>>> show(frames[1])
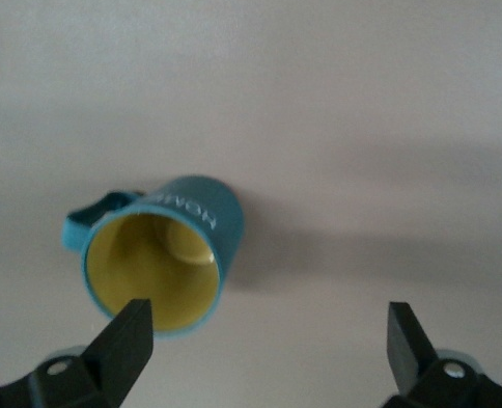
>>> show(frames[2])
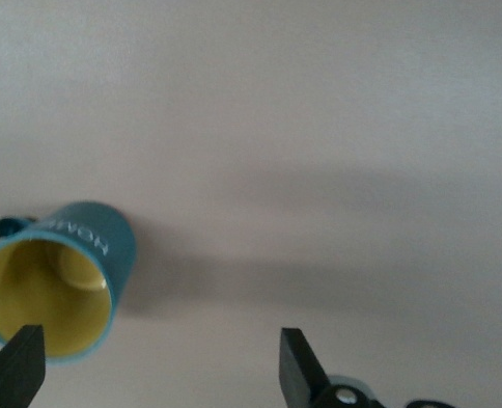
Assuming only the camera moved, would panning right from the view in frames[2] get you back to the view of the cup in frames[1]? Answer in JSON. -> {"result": "no"}
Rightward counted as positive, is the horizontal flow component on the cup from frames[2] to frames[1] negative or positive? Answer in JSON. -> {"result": "positive"}
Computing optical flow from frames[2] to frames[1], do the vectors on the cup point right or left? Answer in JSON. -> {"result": "right"}
